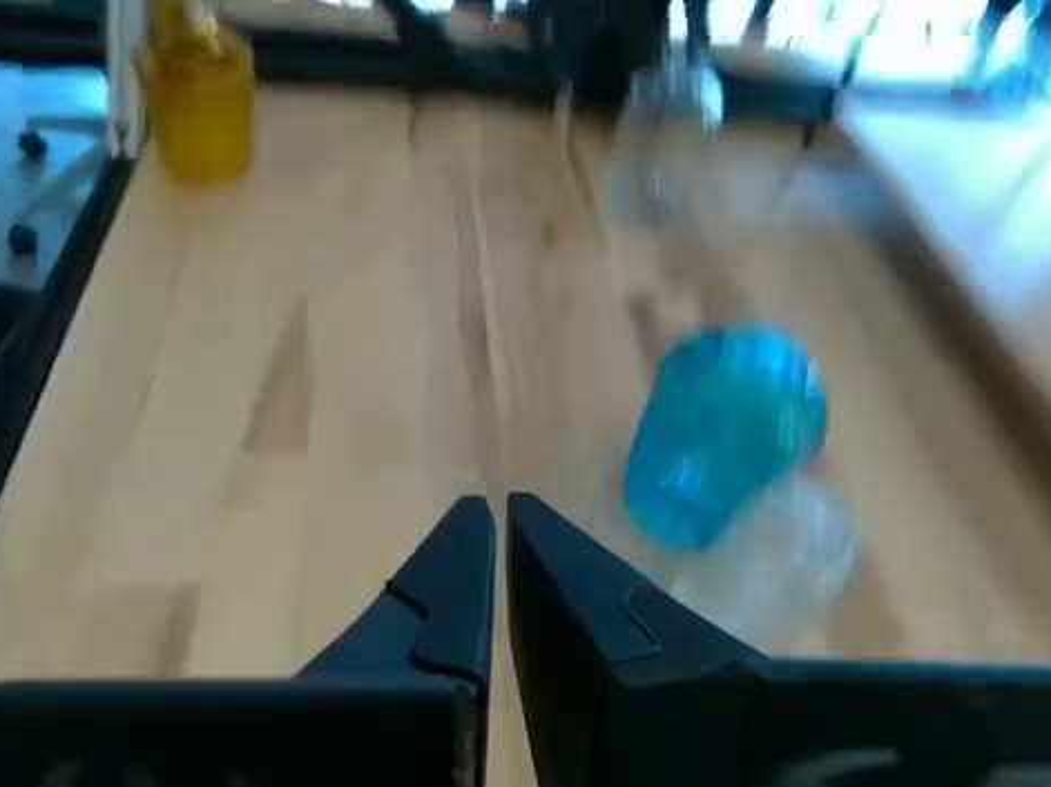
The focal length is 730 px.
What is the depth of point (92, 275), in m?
0.416
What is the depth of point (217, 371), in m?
0.379
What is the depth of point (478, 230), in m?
0.471
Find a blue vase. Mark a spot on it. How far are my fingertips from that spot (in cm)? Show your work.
Where the fingertips would meet: at (497, 525), depth: about 10.9 cm
Blue vase: at (735, 413), depth: about 27.6 cm
Ahead = object depth - fingertip depth = 27.6 - 10.9 = 16.7 cm
Right of the fingertips: about 10.7 cm
Down from the fingertips: about -1.4 cm
Straight-line distance = sqrt(ahead^2 + right^2 + down^2) = sqrt(16.7^2 + 10.7^2 + (-1.4)^2) = 19.9 cm
